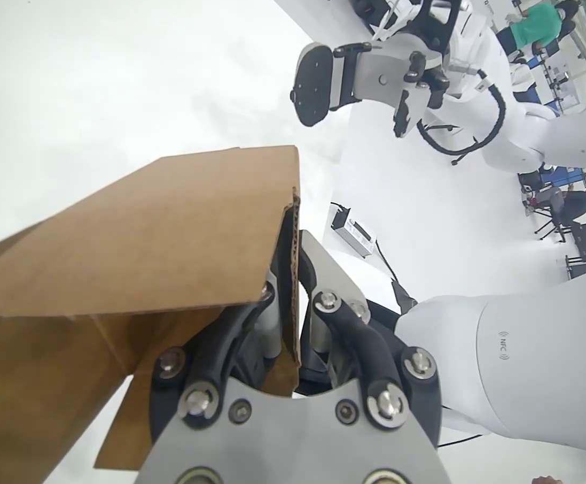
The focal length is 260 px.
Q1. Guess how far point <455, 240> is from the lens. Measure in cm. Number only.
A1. 219

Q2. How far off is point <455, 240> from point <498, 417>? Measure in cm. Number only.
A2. 218

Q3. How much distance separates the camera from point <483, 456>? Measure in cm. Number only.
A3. 168

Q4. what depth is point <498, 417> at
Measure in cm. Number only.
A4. 34

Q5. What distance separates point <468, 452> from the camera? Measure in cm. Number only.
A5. 162

